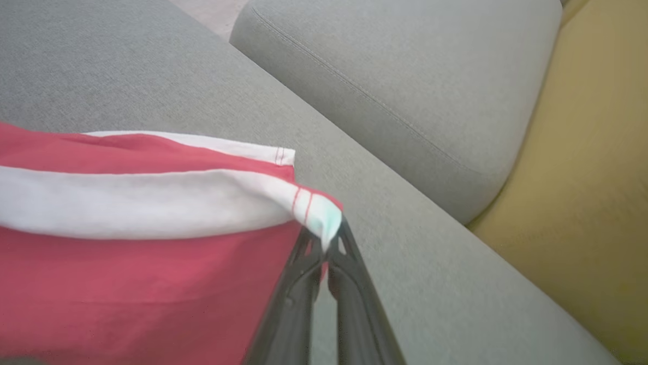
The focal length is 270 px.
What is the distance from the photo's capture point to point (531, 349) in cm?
24.5

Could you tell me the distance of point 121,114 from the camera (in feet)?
0.83

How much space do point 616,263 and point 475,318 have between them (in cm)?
20.7

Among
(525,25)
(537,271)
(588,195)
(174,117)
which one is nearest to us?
(174,117)

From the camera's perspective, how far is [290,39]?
0.46 m

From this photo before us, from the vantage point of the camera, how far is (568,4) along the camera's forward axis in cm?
106.3

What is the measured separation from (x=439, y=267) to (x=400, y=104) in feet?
0.88

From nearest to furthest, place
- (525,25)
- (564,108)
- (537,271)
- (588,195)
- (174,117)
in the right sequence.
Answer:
1. (174,117)
2. (588,195)
3. (537,271)
4. (564,108)
5. (525,25)

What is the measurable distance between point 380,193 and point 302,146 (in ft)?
0.33

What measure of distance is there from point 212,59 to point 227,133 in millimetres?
123

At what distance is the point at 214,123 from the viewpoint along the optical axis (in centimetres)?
28.0

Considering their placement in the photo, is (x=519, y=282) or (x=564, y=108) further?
(x=564, y=108)

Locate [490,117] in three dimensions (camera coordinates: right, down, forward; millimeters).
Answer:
(287, -112, 469)

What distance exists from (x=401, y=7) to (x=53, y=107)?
0.59 metres

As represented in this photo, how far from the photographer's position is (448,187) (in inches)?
17.03

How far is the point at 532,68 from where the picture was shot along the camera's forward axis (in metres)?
0.61

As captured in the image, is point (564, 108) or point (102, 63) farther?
point (564, 108)

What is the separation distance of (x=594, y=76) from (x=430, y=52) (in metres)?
0.32

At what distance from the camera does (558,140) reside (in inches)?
17.49

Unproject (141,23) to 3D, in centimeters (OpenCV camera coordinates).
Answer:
(-23.0, -20.0, 34.1)

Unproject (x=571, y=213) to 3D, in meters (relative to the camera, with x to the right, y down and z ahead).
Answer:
(0.312, 0.039, 0.330)

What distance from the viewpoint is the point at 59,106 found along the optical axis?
0.793 ft

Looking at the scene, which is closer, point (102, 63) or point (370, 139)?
point (102, 63)
